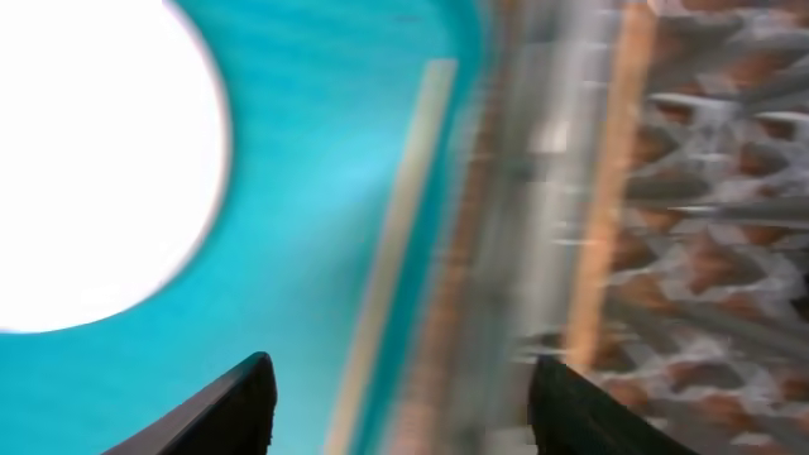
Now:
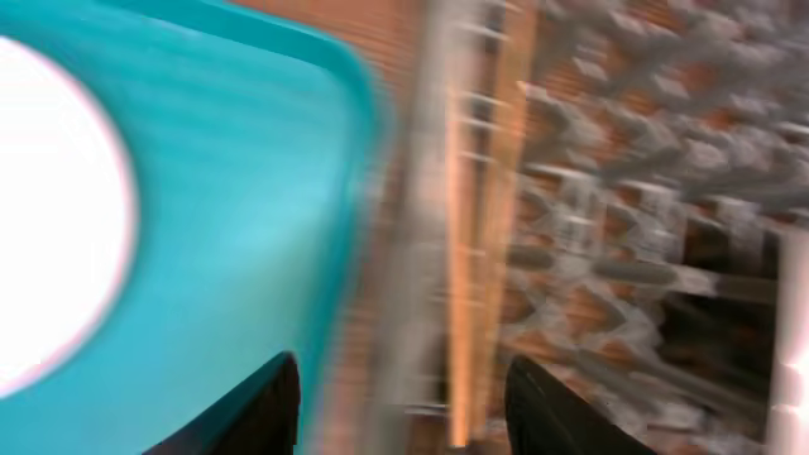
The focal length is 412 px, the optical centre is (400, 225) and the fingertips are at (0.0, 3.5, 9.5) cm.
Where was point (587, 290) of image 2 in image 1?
[712, 239]
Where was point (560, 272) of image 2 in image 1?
[684, 216]
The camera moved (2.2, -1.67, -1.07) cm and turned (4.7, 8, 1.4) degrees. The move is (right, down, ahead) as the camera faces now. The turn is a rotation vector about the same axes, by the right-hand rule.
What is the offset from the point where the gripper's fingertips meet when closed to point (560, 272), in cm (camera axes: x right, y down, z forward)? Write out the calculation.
In image 1: (684, 216)
Lens distortion: small
Corrected for the turn = (684, 216) rotated by (-4.7, -8, -1.4) degrees = (606, 244)
Parallax in x = 606 − 560 = 46 px
Pixels from centre = 606 − 400 = 206 px
Depth = (focal length × move right − pixels from centre × move ahead) ÷ parallax = (412 × 2.2 − 206 × (-1.07)) ÷ 46 = (906.4 − (-220.42)) ÷ 46 = 1126.82 ÷ 46 = 24.5 cm
Right of the camera = (x − centre x) × depth ÷ focal length = (560 − 400) × 24.5 ÷ 412 = 9.5 cm
Down from the camera = (y − centre y) × depth ÷ focal length = (272 − 225) × 24.5 ÷ 412 = 2.8 cm
Offset = (right, down, depth) − fingertips = (9.5, 2.8, 24.5) − (0.0, 3.5, 9.5) = (9.5, -0.7, 15.0) cm
Would closing now pinch that exact spot? no
